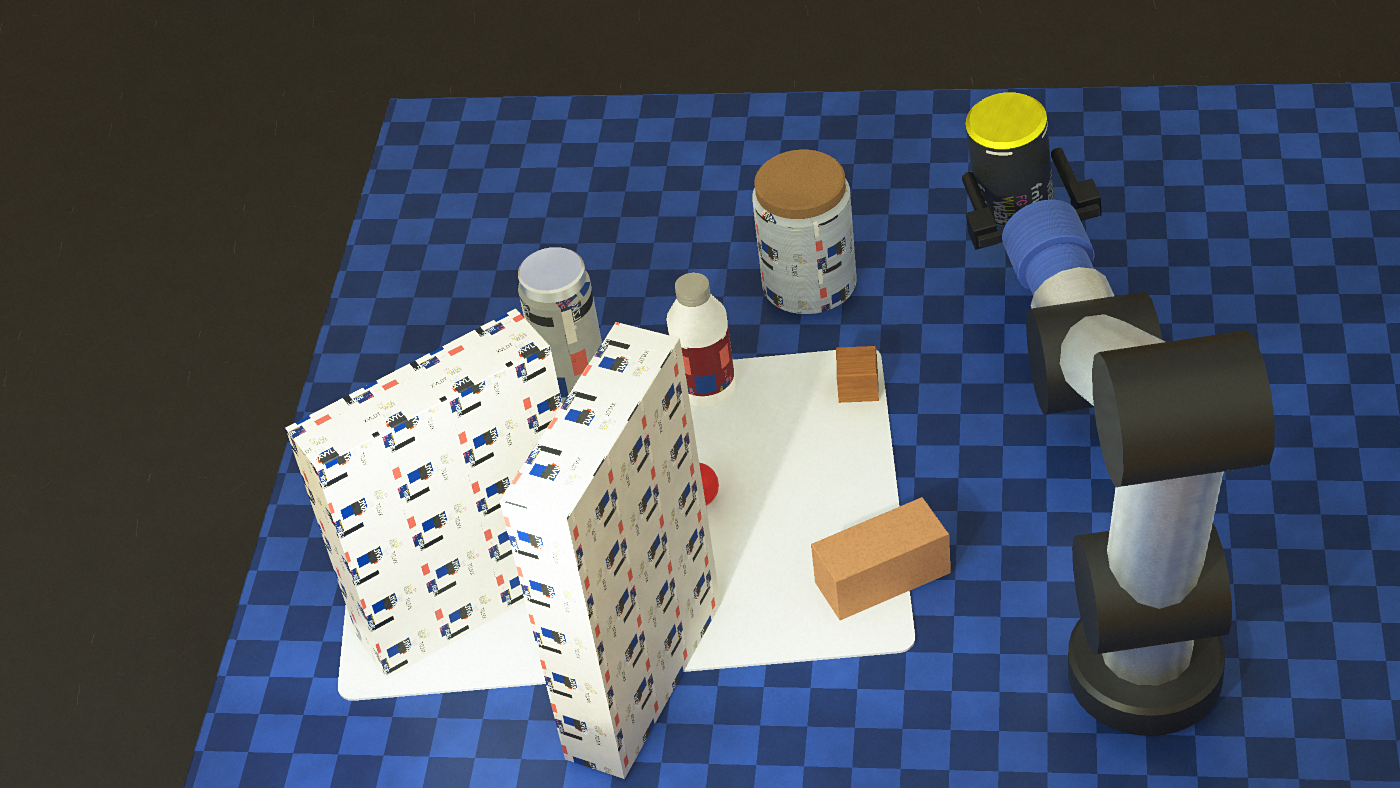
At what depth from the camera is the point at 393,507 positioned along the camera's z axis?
1.78 m

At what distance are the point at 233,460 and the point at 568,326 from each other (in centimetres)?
146.8

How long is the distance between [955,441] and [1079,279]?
0.18 metres

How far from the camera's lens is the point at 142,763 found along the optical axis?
2.99 metres

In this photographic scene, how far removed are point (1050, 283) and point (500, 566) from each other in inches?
21.04

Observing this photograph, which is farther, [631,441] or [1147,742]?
[1147,742]

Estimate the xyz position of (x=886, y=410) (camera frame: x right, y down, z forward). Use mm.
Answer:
(167, 15, 2053)

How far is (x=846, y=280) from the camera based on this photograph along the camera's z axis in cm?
213.6

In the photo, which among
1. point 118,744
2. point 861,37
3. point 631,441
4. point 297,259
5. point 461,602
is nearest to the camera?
point 631,441

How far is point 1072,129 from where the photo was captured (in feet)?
7.53

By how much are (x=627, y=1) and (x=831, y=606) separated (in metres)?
2.31

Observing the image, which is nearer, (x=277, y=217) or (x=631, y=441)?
(x=631, y=441)

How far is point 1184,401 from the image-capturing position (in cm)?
149.2

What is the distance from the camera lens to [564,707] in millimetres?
1768

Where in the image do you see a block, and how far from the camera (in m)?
[857,374], 2.038 m

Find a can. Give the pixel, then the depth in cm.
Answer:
[1010, 152], 207.9 cm

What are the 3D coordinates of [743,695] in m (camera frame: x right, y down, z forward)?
(0.035, 0.244, 1.856)

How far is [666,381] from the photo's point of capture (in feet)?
5.54

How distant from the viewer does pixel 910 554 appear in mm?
1876
